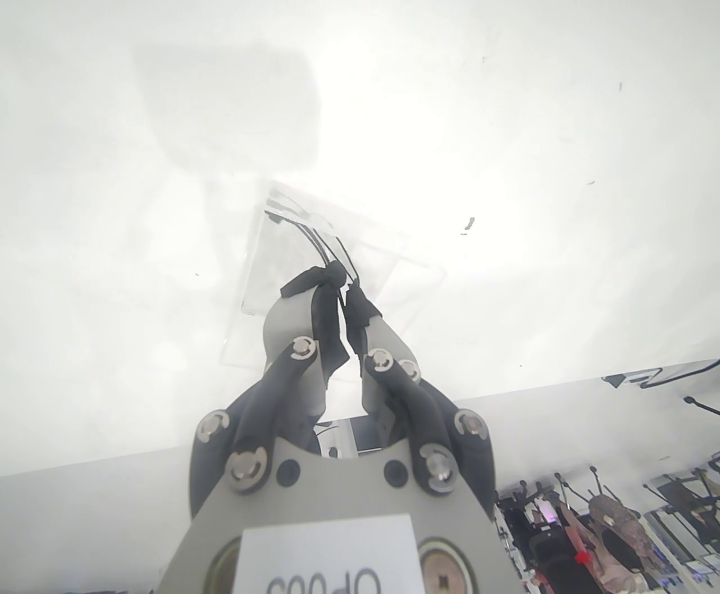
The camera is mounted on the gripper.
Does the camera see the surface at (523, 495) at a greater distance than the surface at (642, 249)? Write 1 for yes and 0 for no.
1
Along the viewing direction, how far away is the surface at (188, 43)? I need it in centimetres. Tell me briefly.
I'd say 9.6 cm.
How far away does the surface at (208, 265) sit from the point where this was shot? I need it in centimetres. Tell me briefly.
That's 14.9 cm.
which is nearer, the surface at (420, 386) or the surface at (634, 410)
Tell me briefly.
The surface at (420, 386) is closest.
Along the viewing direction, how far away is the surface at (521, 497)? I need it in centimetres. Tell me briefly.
I'd say 316.6 cm.
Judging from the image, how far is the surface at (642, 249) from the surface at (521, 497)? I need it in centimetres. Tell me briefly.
It comes to 441.8 cm.
